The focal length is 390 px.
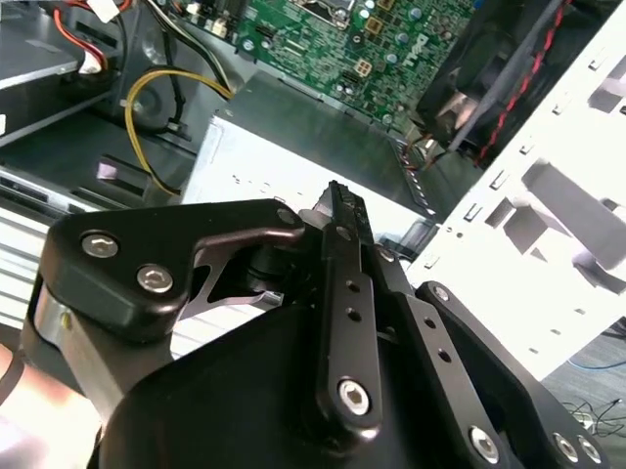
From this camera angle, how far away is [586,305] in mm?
460

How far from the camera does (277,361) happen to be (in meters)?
0.07

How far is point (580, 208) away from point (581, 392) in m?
2.00

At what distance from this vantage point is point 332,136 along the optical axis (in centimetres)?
27.3

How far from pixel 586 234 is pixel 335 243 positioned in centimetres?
27.1

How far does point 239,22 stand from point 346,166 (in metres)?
0.16

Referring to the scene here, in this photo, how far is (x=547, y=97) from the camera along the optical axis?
177 mm

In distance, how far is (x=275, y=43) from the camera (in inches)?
12.35

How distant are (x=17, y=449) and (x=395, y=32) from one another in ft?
1.72

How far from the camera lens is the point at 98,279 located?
69 mm

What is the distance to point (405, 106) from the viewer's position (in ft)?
1.10

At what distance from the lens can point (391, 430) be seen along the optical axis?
0.232 ft

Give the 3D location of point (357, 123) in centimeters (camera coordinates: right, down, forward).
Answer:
(4.0, -9.5, 34.3)

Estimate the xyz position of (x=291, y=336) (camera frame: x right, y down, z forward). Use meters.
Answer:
(-0.004, 0.022, 0.082)

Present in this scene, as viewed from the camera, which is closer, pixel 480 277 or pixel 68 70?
pixel 68 70

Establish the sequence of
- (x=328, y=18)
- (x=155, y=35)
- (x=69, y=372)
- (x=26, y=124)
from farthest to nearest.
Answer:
(x=155, y=35)
(x=328, y=18)
(x=26, y=124)
(x=69, y=372)

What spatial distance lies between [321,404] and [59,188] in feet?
0.75

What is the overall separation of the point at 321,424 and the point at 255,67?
0.33 metres

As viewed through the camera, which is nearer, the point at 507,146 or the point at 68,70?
the point at 507,146

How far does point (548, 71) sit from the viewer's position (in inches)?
7.13

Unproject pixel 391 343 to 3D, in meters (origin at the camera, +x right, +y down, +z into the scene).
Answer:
(0.019, 0.027, 0.094)

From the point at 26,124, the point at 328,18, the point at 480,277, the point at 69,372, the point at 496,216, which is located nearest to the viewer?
the point at 69,372

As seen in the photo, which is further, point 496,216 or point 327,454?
point 496,216
